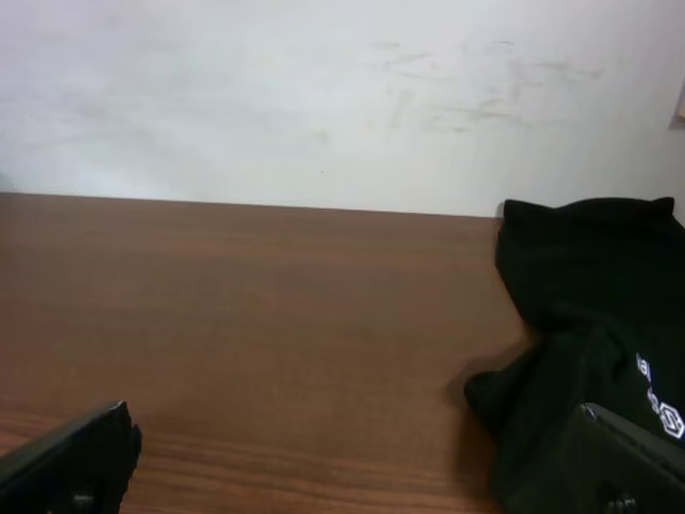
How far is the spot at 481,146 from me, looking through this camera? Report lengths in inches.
22.8
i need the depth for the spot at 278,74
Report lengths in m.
0.559
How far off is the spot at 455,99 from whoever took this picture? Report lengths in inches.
21.8
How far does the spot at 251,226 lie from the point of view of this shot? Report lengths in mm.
582
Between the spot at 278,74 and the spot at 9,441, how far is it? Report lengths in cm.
44.9
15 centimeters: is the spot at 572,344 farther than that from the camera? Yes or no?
yes
